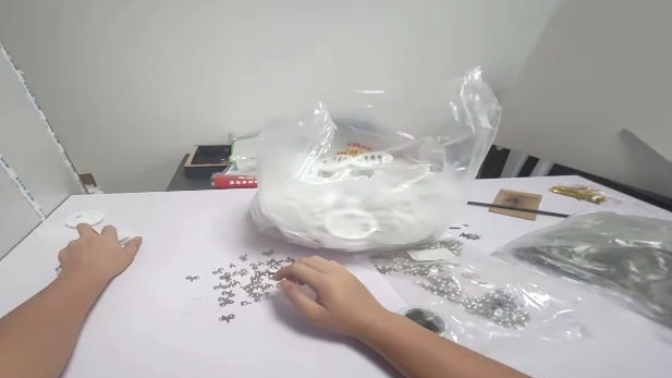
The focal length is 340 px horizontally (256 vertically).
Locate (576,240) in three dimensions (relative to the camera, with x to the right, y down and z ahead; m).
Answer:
(0.330, 0.104, 0.556)

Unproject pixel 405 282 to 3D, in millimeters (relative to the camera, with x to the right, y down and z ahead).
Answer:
(94, 172, 481)

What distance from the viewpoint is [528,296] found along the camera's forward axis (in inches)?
16.44

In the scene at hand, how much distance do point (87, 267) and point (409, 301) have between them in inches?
16.94

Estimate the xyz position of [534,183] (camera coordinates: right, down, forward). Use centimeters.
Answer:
(44.0, -0.6, 91.1)

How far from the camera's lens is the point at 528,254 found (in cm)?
56.8

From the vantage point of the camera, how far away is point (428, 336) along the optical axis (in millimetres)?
332

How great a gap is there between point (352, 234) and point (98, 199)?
59.0 cm

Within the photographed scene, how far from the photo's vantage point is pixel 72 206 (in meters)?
0.634

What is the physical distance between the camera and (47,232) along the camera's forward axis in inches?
20.95

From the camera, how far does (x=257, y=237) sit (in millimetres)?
559

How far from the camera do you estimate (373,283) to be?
47.1 centimetres

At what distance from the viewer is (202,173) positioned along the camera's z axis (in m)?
1.080

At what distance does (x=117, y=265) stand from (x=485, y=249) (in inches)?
22.27

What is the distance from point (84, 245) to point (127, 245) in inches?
2.52

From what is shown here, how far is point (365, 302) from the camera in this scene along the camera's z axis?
0.353 metres
